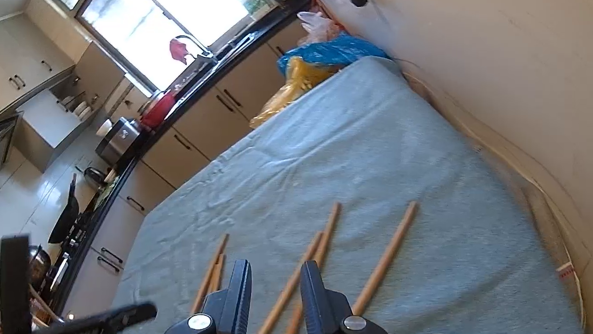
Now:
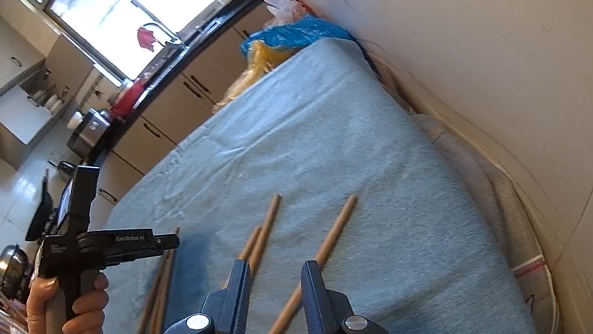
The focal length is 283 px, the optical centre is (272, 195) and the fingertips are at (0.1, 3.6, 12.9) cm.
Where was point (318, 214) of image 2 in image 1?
[381, 220]
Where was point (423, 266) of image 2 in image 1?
[483, 262]
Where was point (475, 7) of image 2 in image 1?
[513, 32]
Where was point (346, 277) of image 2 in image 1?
[412, 275]
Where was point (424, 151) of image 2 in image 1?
[476, 162]
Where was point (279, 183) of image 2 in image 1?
[338, 192]
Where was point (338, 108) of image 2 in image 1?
[391, 123]
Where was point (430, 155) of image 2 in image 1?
[481, 165]
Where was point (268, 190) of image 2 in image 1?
[326, 198]
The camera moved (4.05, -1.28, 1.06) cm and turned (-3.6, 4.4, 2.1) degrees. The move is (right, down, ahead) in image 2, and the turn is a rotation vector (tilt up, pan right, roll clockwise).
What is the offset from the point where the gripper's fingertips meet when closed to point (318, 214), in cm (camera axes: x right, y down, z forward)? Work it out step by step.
Same point in image 1: (381, 220)
Lens distortion: too large to triangulate
Depth ≈ 23.7 cm
Right of the camera = (x − centre x) × depth ÷ focal length = (318 − 272) × 23.7 ÷ 283 = 3.9 cm
Down from the camera = (y − centre y) × depth ÷ focal length = (214 − 195) × 23.7 ÷ 283 = 1.6 cm
From the fingertips = (right, down, depth) − fingertips = (3.9, 1.6, 23.7) − (0.1, 3.6, 12.9) = (3.8, -2.0, 10.8) cm
Between the fingers? no
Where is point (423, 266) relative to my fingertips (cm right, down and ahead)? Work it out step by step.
Same point in image 1: (483, 262)
Lens distortion: too large to triangulate
Depth ≈ 15.4 cm
Right of the camera ≈ 9.5 cm
Down from the camera ≈ 4.4 cm
From the fingertips = (right, down, depth) − fingertips = (9.5, 4.4, 15.4) − (0.1, 3.6, 12.9) = (9.4, 0.8, 2.5) cm
Between the fingers? no
